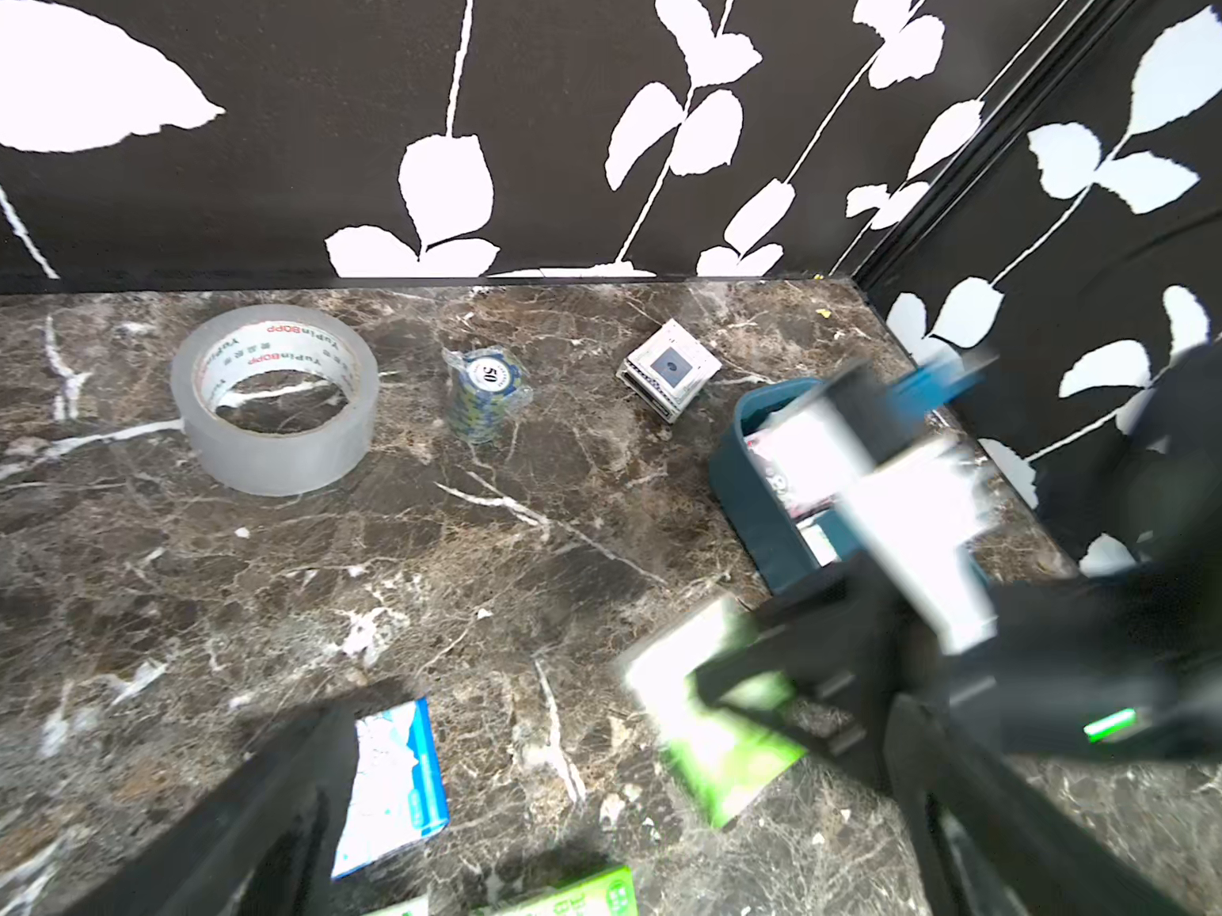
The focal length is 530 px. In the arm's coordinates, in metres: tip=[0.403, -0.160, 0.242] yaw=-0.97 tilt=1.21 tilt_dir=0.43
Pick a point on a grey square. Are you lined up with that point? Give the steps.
Grey square: pixel (669, 363)
Going straight down, the gripper lands at: (445, 844)
Gap right in the picture ≈ 0.122 m
Gap up in the picture ≈ 0.331 m
Picture right, in the arm's axes = (cos(yaw), sin(yaw)) = (cos(-0.97), sin(-0.97)) = (0.565, -0.825)
Picture up, in the arm's axes = (-sin(yaw), cos(yaw)) = (0.825, 0.565)
Move = gap right × picture right + gap up × picture up = 0.122 × (0.565, -0.825) + 0.331 × (0.825, 0.565) = (0.342, 0.086) m
New position = tip + move = (0.403, -0.160) + (0.342, 0.086) = (0.745, -0.074) m
Distance to move = √(0.342² + 0.086²) = 0.353 m
Lined up (within 0.02 m)? 0.353 ≥ 0.02, so no
